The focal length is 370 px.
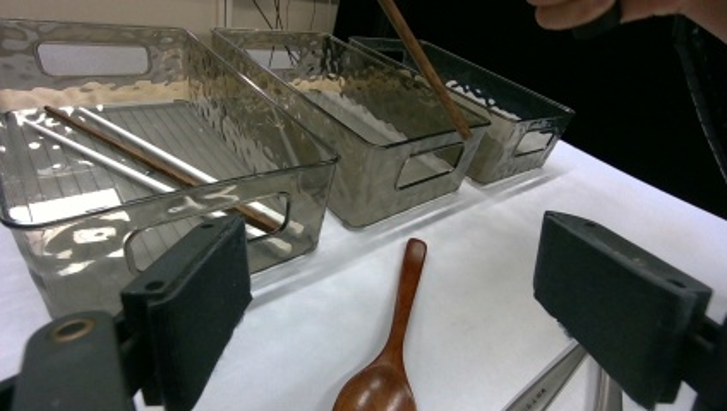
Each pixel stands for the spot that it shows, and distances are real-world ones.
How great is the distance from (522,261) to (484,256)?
3.5cm

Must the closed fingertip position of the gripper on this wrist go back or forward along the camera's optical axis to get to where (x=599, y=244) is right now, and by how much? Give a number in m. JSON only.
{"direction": "back", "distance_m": 0.029}

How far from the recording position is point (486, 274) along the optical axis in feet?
0.940

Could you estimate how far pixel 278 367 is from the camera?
19.0 centimetres

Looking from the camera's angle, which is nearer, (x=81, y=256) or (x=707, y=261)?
(x=81, y=256)

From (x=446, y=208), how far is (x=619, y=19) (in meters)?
0.192

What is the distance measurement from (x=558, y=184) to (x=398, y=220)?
25.0cm

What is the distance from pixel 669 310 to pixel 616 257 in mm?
14

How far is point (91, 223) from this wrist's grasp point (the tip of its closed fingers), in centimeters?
12.3

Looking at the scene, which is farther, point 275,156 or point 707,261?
point 707,261

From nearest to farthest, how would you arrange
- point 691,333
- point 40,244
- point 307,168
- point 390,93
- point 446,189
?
point 691,333, point 40,244, point 307,168, point 446,189, point 390,93

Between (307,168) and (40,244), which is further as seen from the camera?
(307,168)

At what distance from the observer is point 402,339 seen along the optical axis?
20.9 centimetres

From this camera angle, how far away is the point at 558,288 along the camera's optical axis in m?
0.094

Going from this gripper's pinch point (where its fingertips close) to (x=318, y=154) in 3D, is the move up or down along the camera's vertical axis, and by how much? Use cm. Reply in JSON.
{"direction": "up", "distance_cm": 4.0}

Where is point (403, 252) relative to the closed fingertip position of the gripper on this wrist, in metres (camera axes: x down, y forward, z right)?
(0.029, 0.172, 0.021)

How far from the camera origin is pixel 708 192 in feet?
2.197

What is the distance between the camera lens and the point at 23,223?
135mm

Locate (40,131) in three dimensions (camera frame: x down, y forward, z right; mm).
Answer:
(-60, 298, -261)

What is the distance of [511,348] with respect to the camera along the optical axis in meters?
0.235

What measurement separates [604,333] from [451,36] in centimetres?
104.1

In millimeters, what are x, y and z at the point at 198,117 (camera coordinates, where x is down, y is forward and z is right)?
(-90, 379, -169)

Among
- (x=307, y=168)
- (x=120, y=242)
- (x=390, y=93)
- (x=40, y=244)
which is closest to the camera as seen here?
(x=40, y=244)

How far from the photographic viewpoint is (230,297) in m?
0.075

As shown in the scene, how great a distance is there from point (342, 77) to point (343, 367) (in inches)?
15.75

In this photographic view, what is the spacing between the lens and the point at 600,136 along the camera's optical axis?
2.524 feet

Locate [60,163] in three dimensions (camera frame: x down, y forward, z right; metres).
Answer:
(-0.031, 0.275, -0.226)
